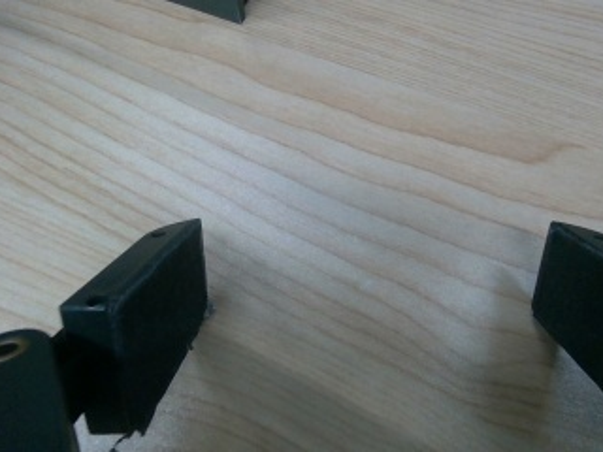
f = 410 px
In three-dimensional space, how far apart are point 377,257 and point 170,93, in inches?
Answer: Around 3.5 inches, point to point.
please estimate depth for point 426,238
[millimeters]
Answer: It's roughly 109 millimeters from the lens.
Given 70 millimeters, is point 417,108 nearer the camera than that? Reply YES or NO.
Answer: NO.
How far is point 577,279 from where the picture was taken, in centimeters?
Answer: It's roughly 7.4 centimeters from the lens.
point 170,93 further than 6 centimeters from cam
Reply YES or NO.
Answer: YES.
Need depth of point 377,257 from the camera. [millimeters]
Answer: The depth is 107 millimeters.
